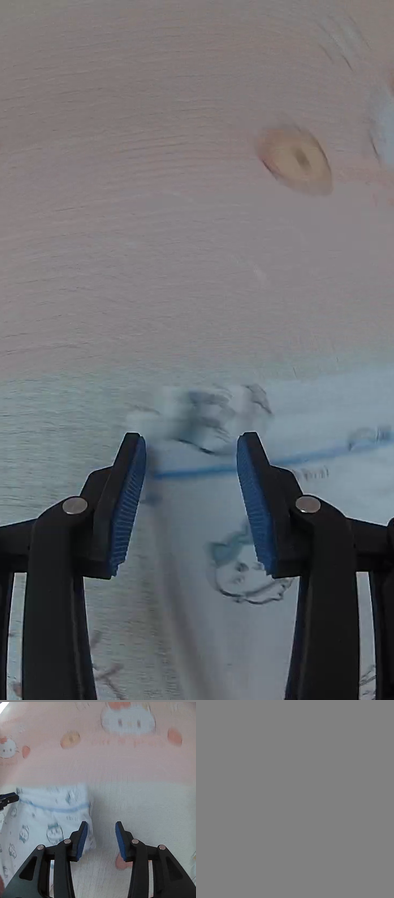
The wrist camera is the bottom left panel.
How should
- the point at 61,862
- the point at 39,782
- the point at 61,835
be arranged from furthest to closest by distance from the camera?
the point at 39,782 > the point at 61,835 > the point at 61,862

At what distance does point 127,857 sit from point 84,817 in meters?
0.073

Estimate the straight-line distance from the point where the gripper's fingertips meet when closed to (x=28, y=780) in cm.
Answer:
23.3

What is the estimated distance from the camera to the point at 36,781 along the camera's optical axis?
0.632 ft

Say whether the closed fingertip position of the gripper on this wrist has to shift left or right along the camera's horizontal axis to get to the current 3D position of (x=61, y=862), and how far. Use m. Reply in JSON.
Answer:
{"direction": "left", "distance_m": 0.032}

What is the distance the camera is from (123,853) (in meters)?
0.070

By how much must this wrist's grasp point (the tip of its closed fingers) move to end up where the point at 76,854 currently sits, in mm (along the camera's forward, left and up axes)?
(-63, 23, -3)

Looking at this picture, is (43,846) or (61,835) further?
(61,835)

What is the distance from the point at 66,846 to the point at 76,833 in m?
0.021

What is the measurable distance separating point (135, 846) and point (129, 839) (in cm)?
1.2

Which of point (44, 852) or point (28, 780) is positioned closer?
point (44, 852)

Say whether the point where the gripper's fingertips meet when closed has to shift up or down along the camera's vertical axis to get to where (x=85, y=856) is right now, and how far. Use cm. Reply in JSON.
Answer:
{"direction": "down", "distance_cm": 4.2}

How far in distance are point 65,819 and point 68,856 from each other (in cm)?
6.5

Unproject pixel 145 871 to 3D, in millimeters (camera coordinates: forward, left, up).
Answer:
(42, -31, -47)

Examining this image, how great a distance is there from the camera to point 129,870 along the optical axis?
0.322 feet

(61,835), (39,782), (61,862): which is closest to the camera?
(61,862)

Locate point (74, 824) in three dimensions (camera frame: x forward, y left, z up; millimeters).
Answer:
(117, 32, -32)

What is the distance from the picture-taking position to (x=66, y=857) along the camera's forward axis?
58 millimetres

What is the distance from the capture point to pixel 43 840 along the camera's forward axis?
11.8 cm

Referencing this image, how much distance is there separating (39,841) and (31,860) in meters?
0.083

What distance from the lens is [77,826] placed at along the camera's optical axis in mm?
115

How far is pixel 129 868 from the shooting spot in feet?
0.330

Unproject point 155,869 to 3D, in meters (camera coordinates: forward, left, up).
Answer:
(0.049, -0.047, -0.058)

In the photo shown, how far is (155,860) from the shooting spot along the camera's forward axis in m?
0.057

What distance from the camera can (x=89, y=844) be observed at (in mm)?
111
